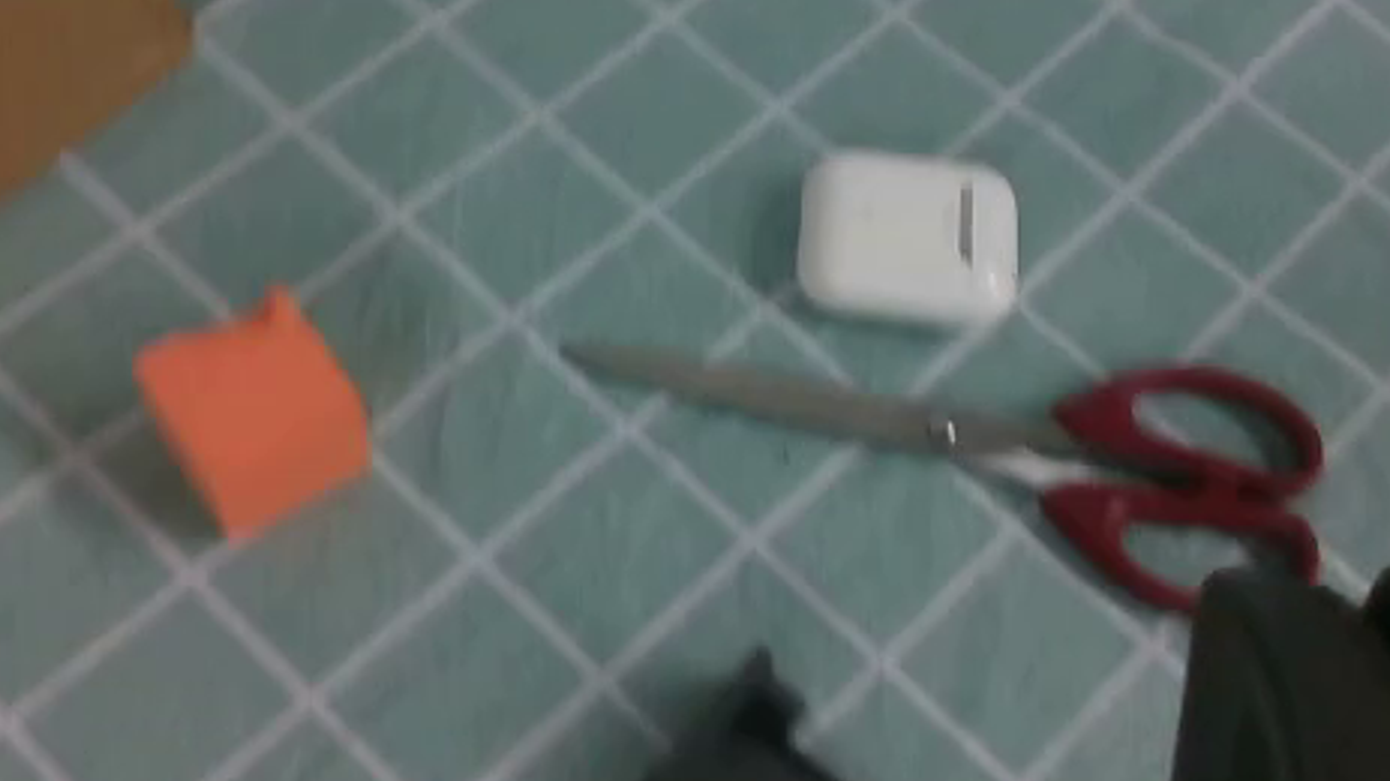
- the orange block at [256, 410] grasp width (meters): 0.038
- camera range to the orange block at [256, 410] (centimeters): 39.3
